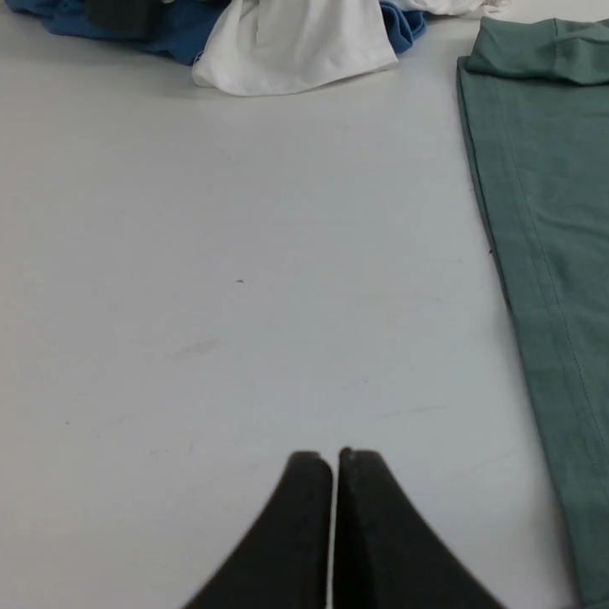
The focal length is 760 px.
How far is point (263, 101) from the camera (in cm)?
52.8
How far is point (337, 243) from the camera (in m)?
0.39
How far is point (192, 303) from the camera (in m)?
0.36
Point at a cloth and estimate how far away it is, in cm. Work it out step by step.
Position in the image: (290, 45)
Edges: (205, 48), (392, 48)
Span in the image = 392 − 205 = 187 px
Real span ≈ 13.0 cm
Depth = focal length × real span ÷ span in the image = 760 × 13.0 ÷ 187 = 52.8 cm
